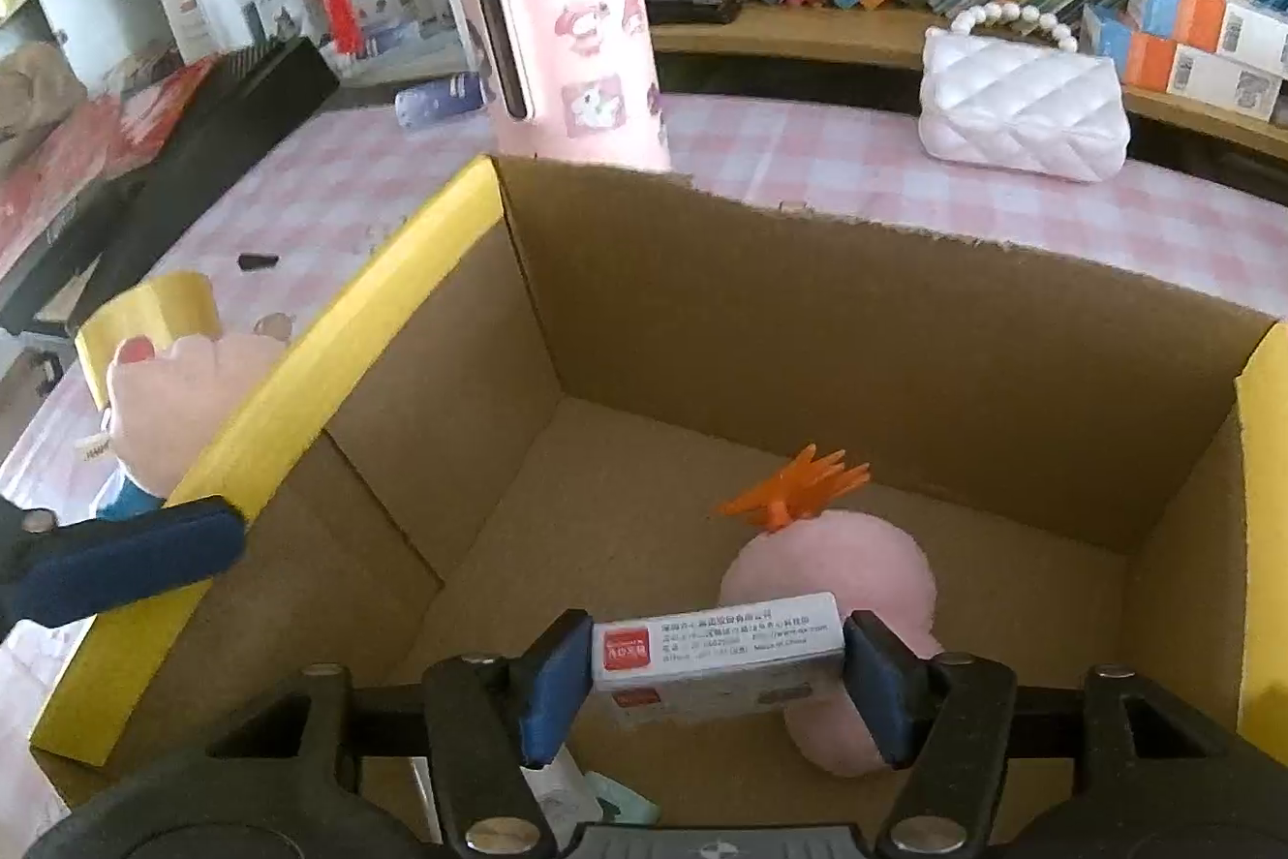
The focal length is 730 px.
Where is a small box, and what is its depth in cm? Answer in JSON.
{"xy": [737, 659], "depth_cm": 12.6}
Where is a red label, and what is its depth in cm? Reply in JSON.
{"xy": [629, 642], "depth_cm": 13.0}
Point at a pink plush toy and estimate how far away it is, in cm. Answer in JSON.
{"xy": [861, 560], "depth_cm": 18.5}
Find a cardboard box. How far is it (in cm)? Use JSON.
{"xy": [510, 428], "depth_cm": 26.7}
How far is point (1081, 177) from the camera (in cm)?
36.4
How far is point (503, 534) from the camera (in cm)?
26.3
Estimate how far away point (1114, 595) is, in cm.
22.3
